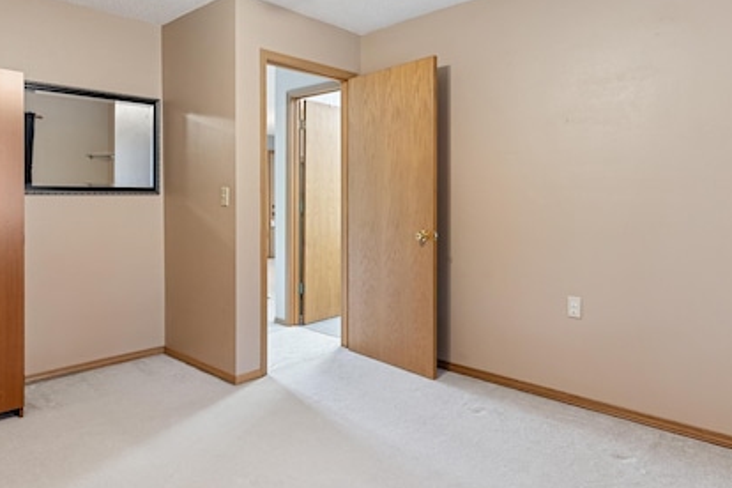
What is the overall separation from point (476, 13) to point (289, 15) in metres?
1.18

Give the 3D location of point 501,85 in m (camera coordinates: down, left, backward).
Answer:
(-0.95, -0.80, -3.12)

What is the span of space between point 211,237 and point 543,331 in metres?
2.03

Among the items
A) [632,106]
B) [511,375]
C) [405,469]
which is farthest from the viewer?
[511,375]

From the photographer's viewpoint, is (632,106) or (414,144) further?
(414,144)

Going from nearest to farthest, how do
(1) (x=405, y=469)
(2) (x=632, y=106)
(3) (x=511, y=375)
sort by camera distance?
1. (1) (x=405, y=469)
2. (2) (x=632, y=106)
3. (3) (x=511, y=375)

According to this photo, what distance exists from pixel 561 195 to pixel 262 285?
5.93 feet

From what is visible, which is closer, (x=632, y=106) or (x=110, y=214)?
(x=632, y=106)

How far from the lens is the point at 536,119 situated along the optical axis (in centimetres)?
301

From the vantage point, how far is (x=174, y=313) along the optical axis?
140 inches

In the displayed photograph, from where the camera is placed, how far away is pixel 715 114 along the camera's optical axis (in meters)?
2.46

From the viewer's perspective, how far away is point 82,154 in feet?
10.2

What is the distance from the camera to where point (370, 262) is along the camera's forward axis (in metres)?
3.67

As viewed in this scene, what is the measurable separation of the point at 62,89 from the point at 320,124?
6.92 ft

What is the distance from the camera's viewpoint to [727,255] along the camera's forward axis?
8.17 feet

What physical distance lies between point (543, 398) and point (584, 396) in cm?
21

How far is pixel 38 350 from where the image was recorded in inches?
119

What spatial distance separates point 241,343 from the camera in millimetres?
3087

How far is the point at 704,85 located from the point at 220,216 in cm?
258

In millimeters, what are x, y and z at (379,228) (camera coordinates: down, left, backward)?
(-111, -78, -3576)

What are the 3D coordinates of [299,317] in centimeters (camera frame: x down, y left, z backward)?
(62, 59, -450)

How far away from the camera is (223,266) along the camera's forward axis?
10.2 feet

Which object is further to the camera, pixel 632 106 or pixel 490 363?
pixel 490 363
